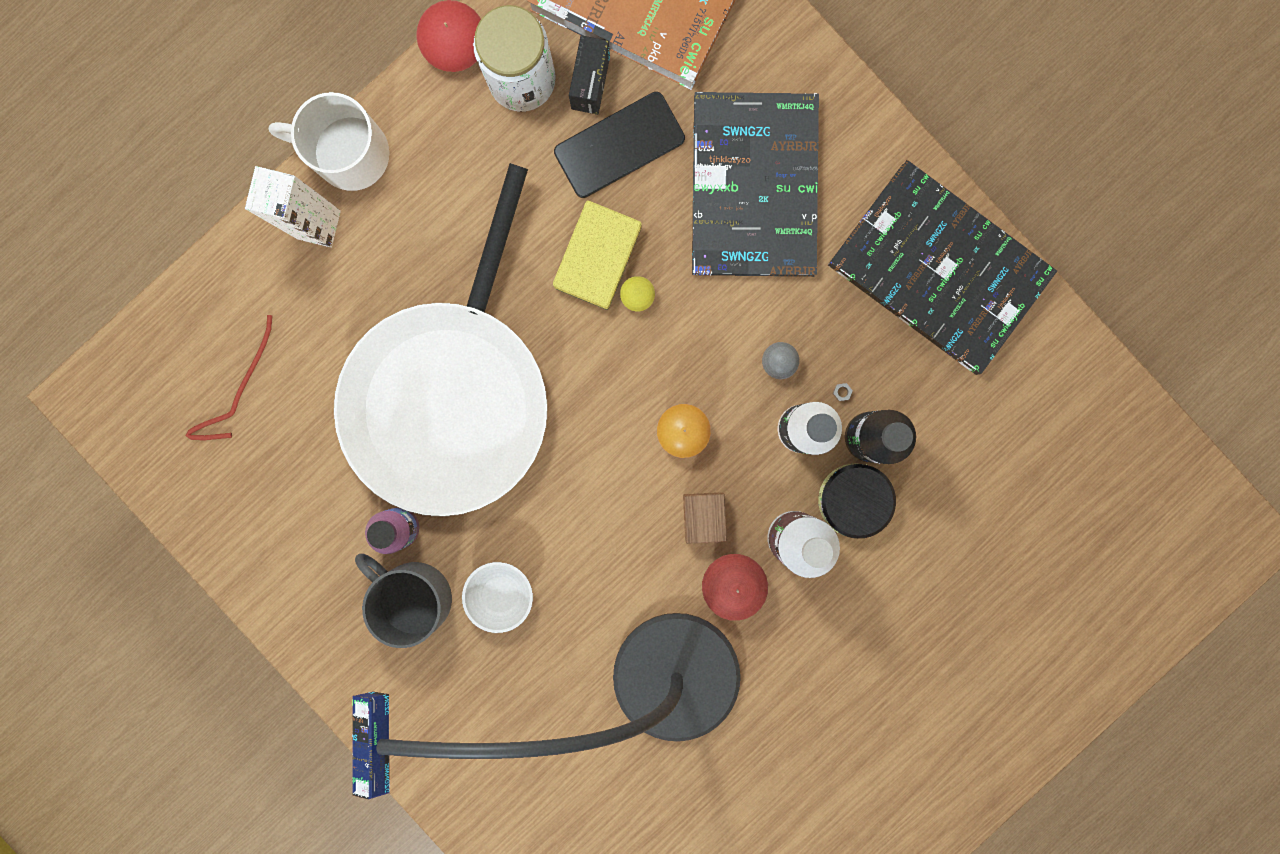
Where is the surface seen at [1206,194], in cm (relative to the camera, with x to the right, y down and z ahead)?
(94.0, -38.6, 216.3)

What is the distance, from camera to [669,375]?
1.514m

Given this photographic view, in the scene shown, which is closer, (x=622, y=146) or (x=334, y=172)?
(x=334, y=172)

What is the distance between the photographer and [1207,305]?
2162mm

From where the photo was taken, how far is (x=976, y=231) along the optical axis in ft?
4.889

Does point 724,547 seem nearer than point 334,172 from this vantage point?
No

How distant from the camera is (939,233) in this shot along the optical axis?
1.490 m

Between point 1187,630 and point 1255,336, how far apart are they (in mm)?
848

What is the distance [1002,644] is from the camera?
59.54 inches

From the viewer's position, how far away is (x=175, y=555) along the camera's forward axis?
1.511 meters

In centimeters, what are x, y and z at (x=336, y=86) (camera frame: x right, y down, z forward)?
(-50.3, -56.5, 216.1)

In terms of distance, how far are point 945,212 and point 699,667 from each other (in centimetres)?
59.2

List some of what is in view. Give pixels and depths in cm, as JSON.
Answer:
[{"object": "book", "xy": [755, 184], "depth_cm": 149.6}]

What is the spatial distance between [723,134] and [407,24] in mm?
886

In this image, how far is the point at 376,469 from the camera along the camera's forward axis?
4.893ft

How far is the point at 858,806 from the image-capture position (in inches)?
59.48

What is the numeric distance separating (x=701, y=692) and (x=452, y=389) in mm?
452
